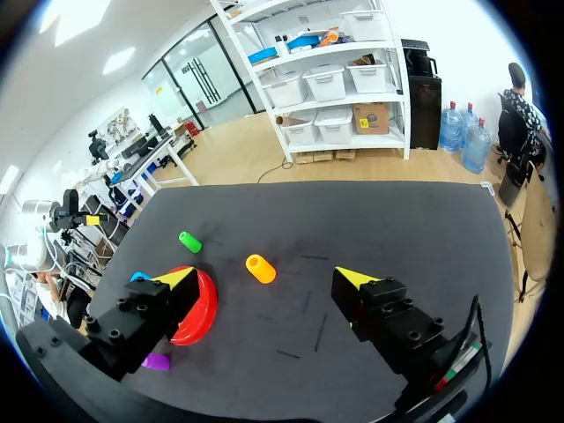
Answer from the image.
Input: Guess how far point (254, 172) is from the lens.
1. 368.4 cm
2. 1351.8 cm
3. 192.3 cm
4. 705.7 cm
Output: 3
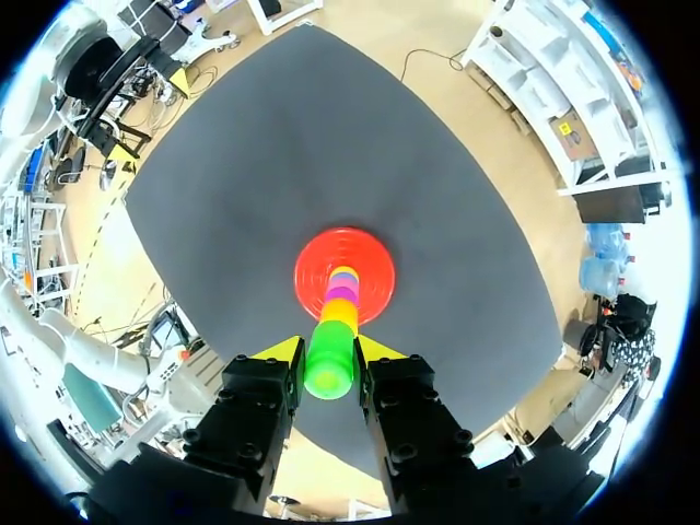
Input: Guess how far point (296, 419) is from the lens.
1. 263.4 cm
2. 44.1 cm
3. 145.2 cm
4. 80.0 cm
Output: 2
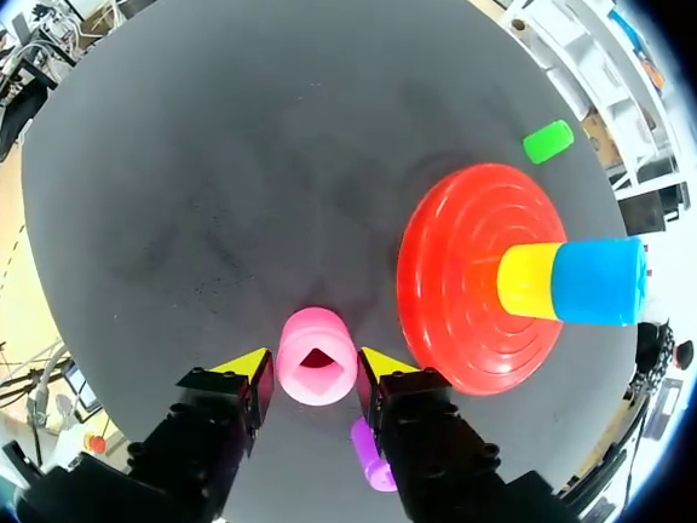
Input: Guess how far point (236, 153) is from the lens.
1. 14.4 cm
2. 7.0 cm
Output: 1
